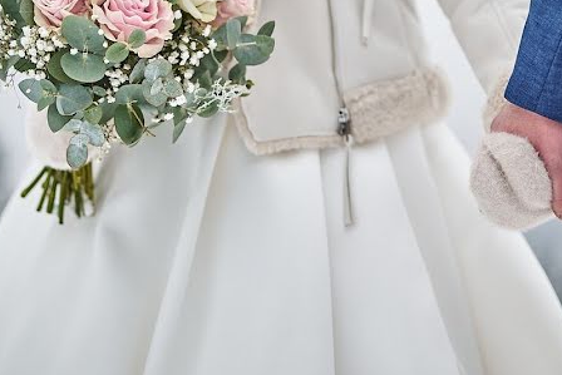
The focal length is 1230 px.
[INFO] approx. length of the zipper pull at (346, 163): 0.124 meters
